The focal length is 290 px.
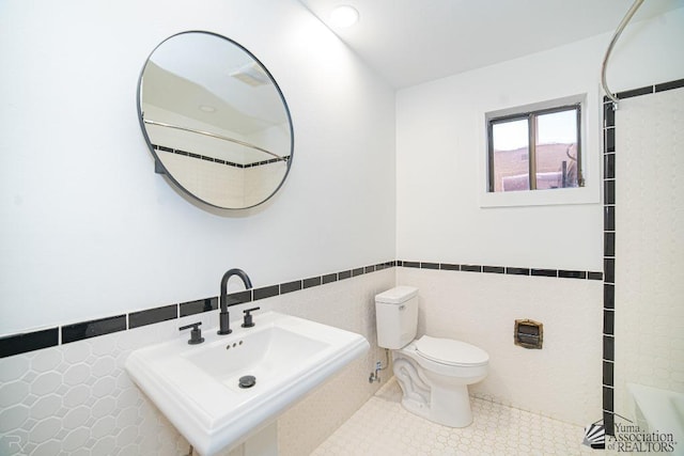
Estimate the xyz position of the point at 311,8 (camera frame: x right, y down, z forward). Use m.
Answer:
(-0.16, -1.18, 1.59)

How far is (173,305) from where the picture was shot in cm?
103

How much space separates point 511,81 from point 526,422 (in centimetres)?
228

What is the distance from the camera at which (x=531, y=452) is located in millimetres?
1614

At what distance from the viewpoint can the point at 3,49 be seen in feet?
2.33

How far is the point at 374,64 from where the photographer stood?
215 centimetres

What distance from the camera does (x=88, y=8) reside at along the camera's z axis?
0.84 m

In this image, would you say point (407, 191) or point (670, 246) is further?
point (407, 191)

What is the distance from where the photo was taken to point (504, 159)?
2.21m

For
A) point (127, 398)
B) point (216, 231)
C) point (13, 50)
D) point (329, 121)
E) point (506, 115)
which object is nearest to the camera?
point (13, 50)

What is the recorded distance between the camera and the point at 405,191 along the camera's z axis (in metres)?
2.46

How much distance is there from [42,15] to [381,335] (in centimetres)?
211

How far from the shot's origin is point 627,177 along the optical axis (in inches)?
66.7

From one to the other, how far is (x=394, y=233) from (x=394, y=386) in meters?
1.20

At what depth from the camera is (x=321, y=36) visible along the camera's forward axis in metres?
1.70

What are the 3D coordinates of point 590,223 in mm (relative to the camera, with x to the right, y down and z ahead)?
(1534, -26, 1819)

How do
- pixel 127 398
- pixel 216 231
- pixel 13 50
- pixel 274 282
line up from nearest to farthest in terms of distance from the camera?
pixel 13 50 → pixel 127 398 → pixel 216 231 → pixel 274 282

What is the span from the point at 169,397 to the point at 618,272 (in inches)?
89.2

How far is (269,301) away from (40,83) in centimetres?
104

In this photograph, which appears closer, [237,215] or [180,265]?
[180,265]

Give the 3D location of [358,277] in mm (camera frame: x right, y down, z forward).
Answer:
(111, 329, 1972)

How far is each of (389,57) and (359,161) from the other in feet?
2.51

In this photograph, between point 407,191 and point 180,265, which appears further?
point 407,191
